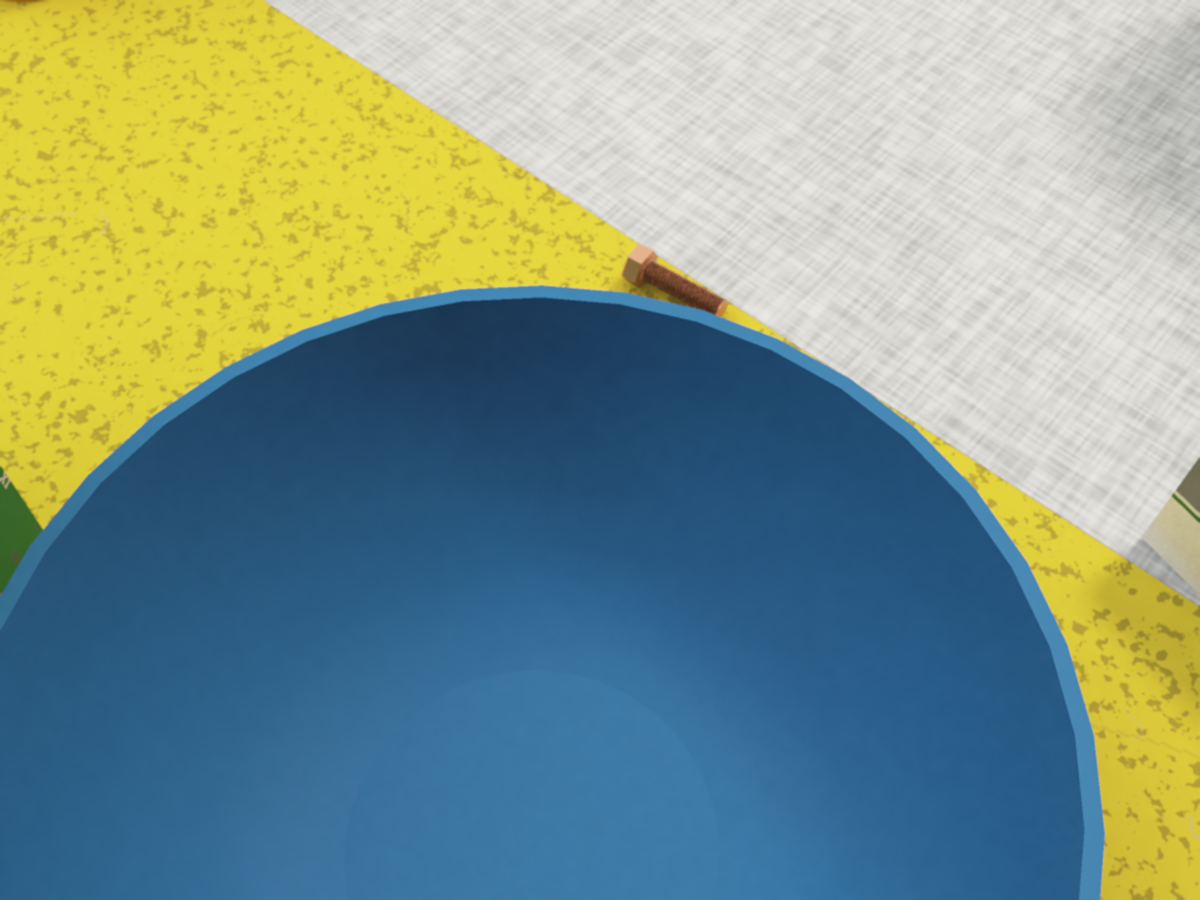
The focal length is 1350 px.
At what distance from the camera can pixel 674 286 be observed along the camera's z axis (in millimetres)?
333

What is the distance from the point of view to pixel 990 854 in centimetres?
22.3

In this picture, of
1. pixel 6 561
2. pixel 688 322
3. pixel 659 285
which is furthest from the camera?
pixel 659 285

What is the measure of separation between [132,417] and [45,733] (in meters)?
0.108

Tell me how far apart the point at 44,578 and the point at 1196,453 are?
0.823 ft

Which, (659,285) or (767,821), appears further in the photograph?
(659,285)

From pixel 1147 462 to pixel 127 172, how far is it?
269 mm

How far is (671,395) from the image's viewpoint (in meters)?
0.265

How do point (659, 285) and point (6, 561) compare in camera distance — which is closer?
point (6, 561)

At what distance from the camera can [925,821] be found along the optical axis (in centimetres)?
23.9

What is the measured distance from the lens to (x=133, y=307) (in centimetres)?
33.4

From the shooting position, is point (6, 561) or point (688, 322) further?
point (6, 561)

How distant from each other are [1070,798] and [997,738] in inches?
0.90

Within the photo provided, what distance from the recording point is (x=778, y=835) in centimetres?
25.8

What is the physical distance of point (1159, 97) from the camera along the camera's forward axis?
38.2 cm

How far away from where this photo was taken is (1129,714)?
0.919 ft

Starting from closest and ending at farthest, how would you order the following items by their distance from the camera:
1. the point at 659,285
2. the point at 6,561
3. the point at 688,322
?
the point at 688,322 < the point at 6,561 < the point at 659,285

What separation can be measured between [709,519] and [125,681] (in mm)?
115

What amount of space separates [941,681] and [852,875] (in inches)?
1.54

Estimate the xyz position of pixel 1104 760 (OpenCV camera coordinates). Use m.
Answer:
(0.103, 0.063, 0.275)

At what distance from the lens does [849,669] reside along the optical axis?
259 mm

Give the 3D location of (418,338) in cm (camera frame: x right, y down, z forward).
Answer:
(-3.5, -2.1, 25.8)

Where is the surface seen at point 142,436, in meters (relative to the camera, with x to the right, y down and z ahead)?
(-0.080, -0.002, 0.236)
